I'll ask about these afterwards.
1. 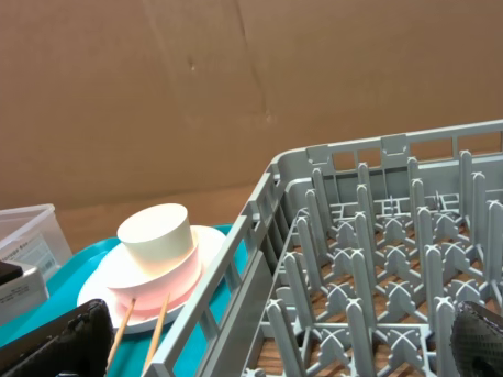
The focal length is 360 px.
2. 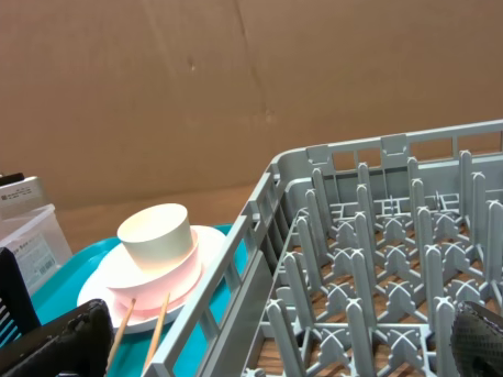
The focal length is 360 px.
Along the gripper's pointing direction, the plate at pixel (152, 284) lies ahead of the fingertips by 22 cm.
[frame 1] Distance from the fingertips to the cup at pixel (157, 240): 29 cm.
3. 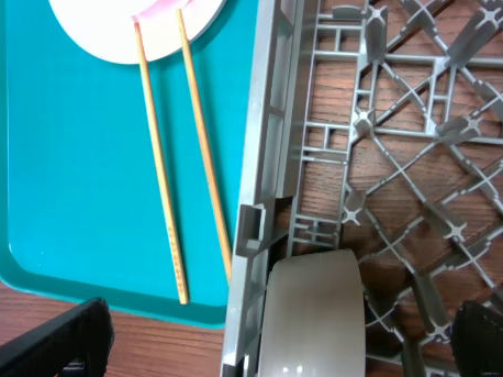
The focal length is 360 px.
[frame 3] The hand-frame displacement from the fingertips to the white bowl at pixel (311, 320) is 1 cm right, 6 cm down and 6 cm forward.
